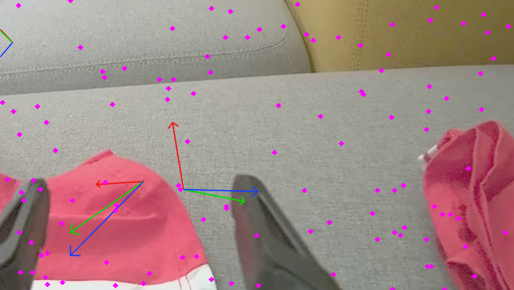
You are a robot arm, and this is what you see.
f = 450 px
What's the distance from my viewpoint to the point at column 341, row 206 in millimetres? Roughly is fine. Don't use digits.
Three hundred three millimetres.

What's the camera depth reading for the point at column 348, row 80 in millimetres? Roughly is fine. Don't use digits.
Four hundred sixty-four millimetres.

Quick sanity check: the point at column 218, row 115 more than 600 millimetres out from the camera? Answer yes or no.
No.

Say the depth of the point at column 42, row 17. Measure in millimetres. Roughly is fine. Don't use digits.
Six hundred seventy-one millimetres.

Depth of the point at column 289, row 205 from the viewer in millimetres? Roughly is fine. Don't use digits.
Three hundred one millimetres.

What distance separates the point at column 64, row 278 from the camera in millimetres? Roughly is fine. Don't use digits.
Two hundred twenty-six millimetres.

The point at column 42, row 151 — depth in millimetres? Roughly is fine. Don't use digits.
Three hundred forty-five millimetres.

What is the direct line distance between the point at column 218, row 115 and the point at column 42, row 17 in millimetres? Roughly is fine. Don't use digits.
Four hundred forty-eight millimetres.

